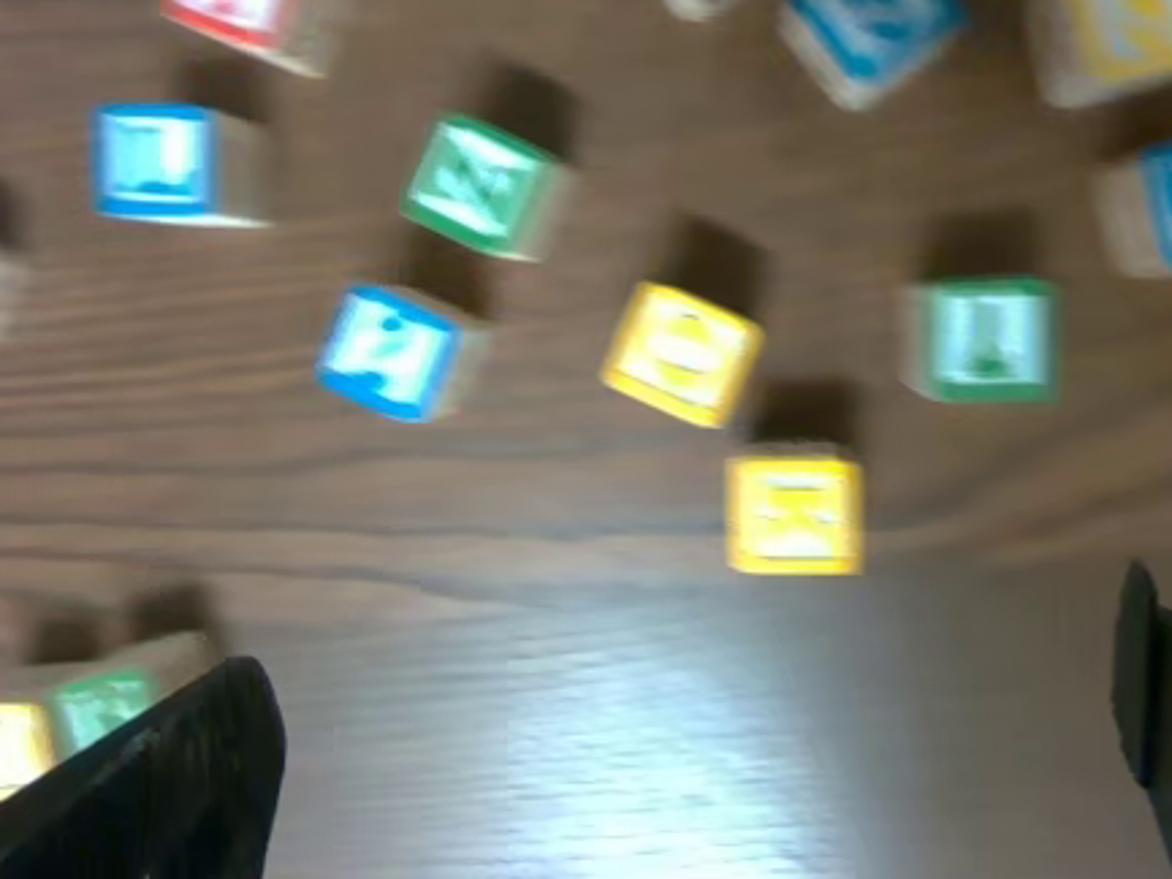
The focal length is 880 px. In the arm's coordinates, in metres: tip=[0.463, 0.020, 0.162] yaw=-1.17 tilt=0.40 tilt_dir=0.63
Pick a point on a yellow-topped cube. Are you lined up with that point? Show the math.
Yellow-topped cube: pixel (685, 351)
Going straight down, the gripper lands at: (726, 480)
Offset right in the image ≈ -0.011 m
Offset up in the image ≈ 0.038 m
Image right, in the arm's axes = (cos(yaw), sin(yaw)) = (cos(-1.17), sin(-1.17)) = (0.390, -0.921)
Image up, in the arm's axes = (-sin(yaw), cos(yaw)) = (0.921, 0.390)
Move = offset right * image right + offset up * image up = -0.011 * (0.390, -0.921) + 0.038 * (0.921, 0.390) = (0.031, 0.025) m
Goal = tip + move = (0.463, 0.020) + (0.031, 0.025) = (0.494, 0.045) m
Distance to move = sqrt(0.031^2 + 0.025^2) = 0.040 m
Lined up (within 0.02 m)? 0.040 >= 0.02, so no
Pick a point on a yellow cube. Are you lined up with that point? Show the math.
Yellow cube: pixel (793, 489)
Going straight down, the gripper lands at: (726, 480)
Offset right in the image ≈ 0.019 m
Offset up in the image ≈ 0.003 m
Image right, in the arm's axes = (cos(yaw), sin(yaw)) = (cos(-1.17), sin(-1.17)) = (0.390, -0.921)
Image up, in the arm's axes = (-sin(yaw), cos(yaw)) = (0.921, 0.390)
Move = offset right * image right + offset up * image up = 0.019 * (0.390, -0.921) + 0.003 * (0.921, 0.390) = (0.010, -0.016) m
Goal = tip + move = (0.463, 0.020) + (0.010, -0.016) = (0.473, 0.004) m
Distance to move = sqrt(0.010^2 + (-0.016)^2) = 0.019 m
Lined up (within 0.02 m)? 0.019 < 0.02, so yes
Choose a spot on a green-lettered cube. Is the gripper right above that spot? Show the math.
Green-lettered cube: pixel (492, 183)
Going straight down, the gripper lands at: (726, 480)
Offset right in the image ≈ -0.062 m
Offset up in the image ≈ 0.083 m
Image right, in the arm's axes = (cos(yaw), sin(yaw)) = (cos(-1.17), sin(-1.17)) = (0.390, -0.921)
Image up, in the arm's axes = (-sin(yaw), cos(yaw)) = (0.921, 0.390)
Move = offset right * image right + offset up * image up = -0.062 * (0.390, -0.921) + 0.083 * (0.921, 0.390) = (0.052, 0.089) m
Goal = tip + move = (0.463, 0.020) + (0.052, 0.089) = (0.515, 0.109) m
Distance to move = sqrt(0.052^2 + 0.089^2) = 0.103 m
Lined up (within 0.02 m)? 0.103 >= 0.02, so no
